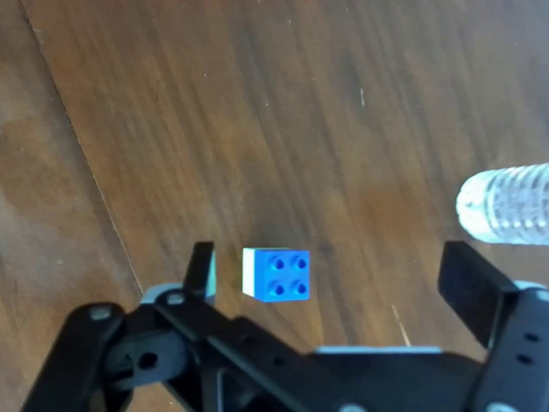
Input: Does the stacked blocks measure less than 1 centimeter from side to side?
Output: No
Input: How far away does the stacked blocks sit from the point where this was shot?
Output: The stacked blocks sits about 26.3 centimeters away.
